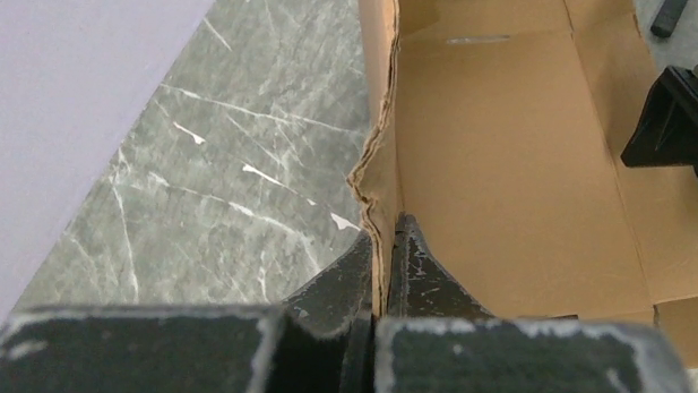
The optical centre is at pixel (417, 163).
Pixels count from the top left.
Input: Find the dark handle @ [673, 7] in the camera frame (x right, y up, z backward) and report its coordinates in cm.
Output: [23.3, 14.2, -44.1]
